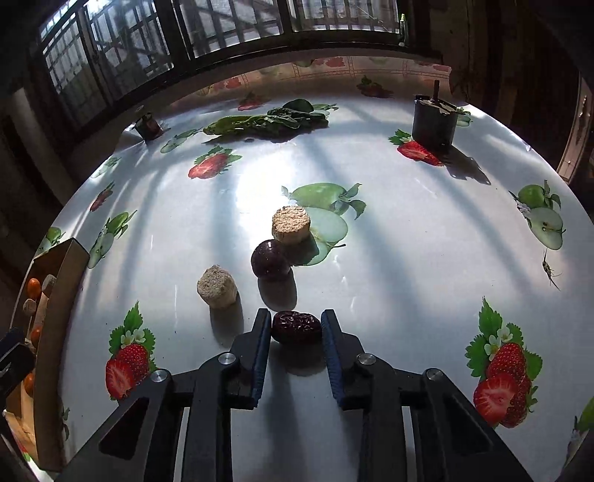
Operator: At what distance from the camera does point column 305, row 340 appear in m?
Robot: 0.113
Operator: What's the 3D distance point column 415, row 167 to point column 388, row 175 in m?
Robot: 0.039
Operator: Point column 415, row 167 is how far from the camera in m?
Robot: 0.200
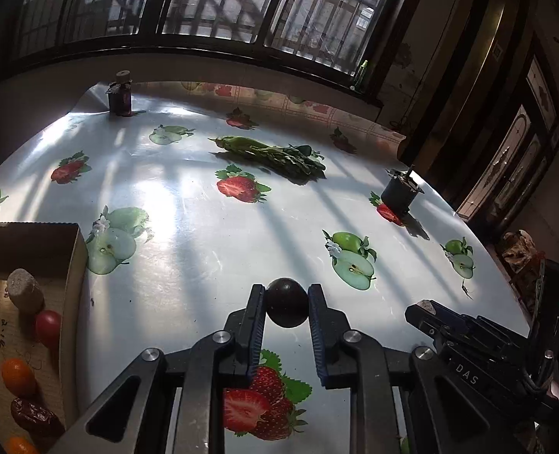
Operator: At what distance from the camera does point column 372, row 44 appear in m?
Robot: 0.954
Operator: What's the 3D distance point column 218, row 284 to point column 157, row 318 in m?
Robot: 0.061
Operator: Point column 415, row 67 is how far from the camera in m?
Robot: 0.986
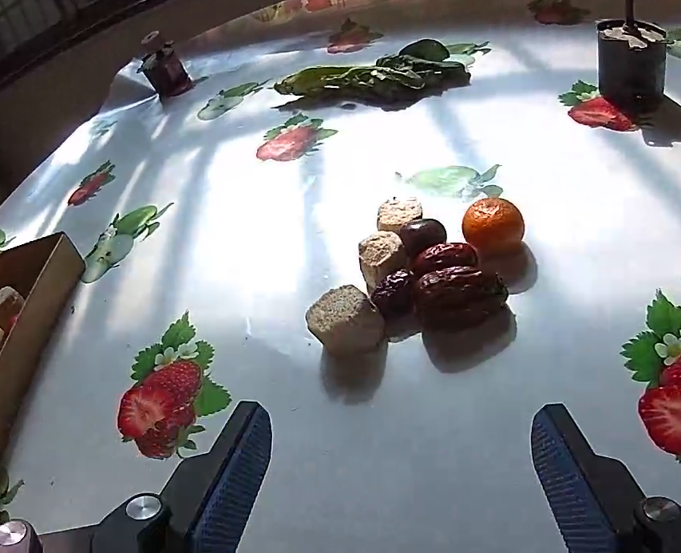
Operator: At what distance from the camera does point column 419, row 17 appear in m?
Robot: 0.560
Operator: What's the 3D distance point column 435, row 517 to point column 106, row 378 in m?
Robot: 0.208
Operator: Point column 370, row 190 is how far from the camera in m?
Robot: 0.323
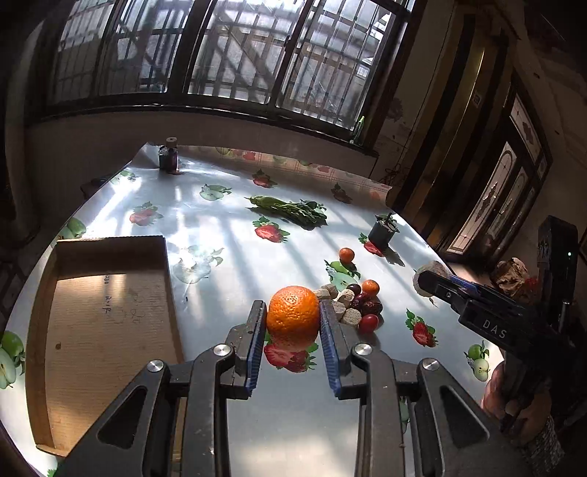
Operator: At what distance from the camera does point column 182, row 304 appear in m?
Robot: 0.266
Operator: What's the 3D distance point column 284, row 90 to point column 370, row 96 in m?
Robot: 0.558
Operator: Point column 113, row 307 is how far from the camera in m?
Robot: 0.215
